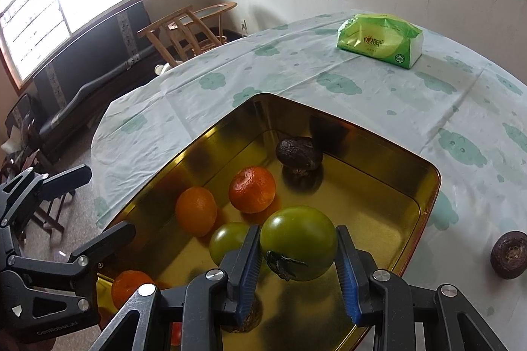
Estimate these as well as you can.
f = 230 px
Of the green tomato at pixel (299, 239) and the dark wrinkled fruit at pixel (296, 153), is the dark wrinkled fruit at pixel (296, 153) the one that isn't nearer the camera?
yes
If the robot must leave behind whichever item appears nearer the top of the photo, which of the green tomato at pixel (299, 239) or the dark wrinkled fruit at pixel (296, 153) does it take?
the green tomato
